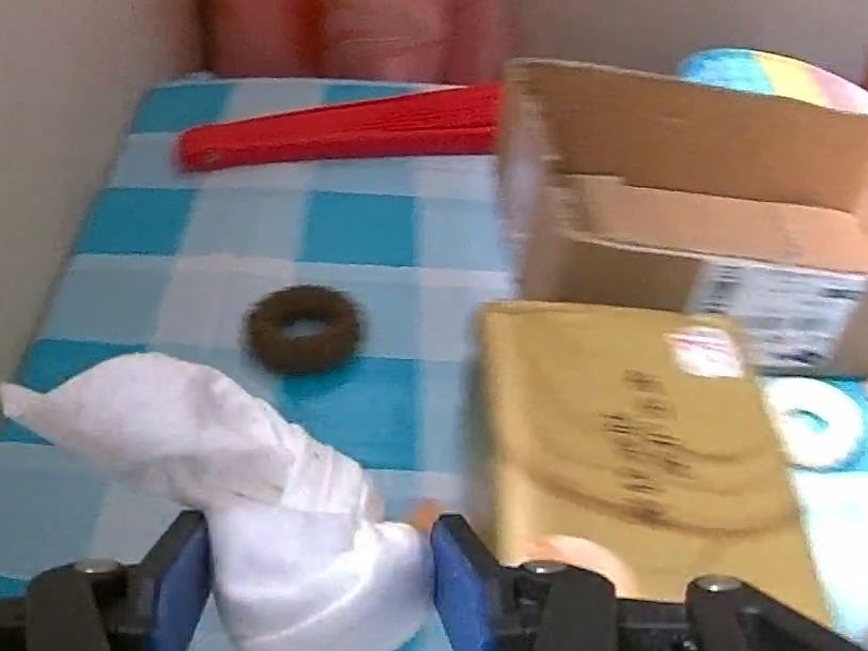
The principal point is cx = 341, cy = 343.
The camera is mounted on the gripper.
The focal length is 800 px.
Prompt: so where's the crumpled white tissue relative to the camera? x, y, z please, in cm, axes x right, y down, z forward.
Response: -0.9, 2.4, 14.0

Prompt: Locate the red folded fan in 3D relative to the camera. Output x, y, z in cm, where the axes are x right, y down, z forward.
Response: 0.6, -11.0, 41.7

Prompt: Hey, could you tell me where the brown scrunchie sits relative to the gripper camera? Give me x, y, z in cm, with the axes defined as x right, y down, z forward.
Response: -0.9, -0.5, 32.5

